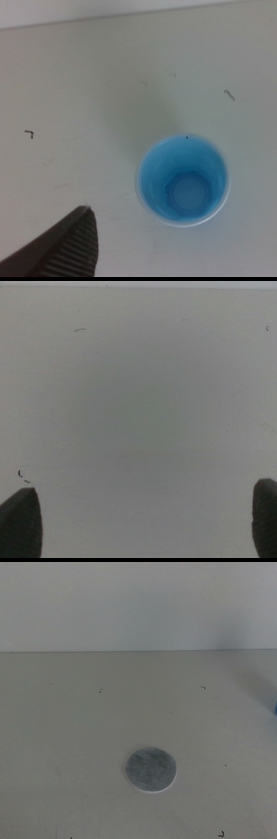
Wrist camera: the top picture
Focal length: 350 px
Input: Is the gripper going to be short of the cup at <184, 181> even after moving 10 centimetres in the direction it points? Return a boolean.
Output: true
